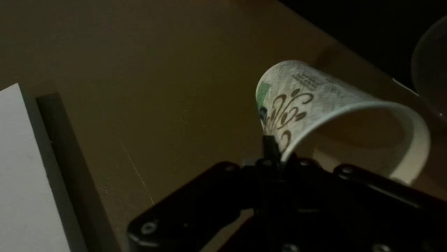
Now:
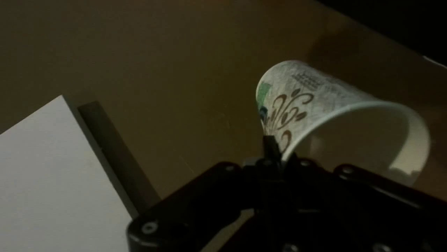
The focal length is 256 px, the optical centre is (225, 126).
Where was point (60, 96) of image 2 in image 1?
[16, 85]
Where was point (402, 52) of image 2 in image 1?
[372, 71]
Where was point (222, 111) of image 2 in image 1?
[181, 114]
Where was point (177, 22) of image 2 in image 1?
[154, 19]
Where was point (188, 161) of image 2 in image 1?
[136, 163]
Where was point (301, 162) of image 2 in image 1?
on the gripper
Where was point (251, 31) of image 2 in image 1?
[225, 36]
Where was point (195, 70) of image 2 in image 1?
[162, 70]
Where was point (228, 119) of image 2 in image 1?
[185, 124]
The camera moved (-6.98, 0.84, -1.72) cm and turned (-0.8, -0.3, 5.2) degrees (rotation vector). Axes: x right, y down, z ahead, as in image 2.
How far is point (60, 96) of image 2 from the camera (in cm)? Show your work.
Same point in image 1: (16, 85)
Lens distortion: small
Without the rotation = (16, 85) rotated by (0.8, 0.3, -5.2) degrees = (15, 101)
Disparity in x = 15 - 60 = -45 px
Pixels from centre = 15 - 225 = -210 px
Depth = (focal length · move right - pixels from centre · move ahead) / disparity = (256 · (-6.98) - (-210) · (-1.72)) / (-45) = (-1786.88 - 361.2) / (-45) = -2148.08 / (-45) = 47.7 cm
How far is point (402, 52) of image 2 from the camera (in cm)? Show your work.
Same point in image 1: (372, 71)
Lens distortion: small
Without the rotation = (372, 71) rotated by (0.8, 0.3, -5.2) degrees = (369, 54)
Disparity in x = 369 - 402 = -33 px
Pixels from centre = 369 - 225 = 144 px
Depth = (focal length · move right - pixels from centre · move ahead) / disparity = (256 · (-6.98) - 144 · (-1.72)) / (-33) = (-1786.88 - (-247.68)) / (-33) = -1539.2 / (-33) = 46.6 cm
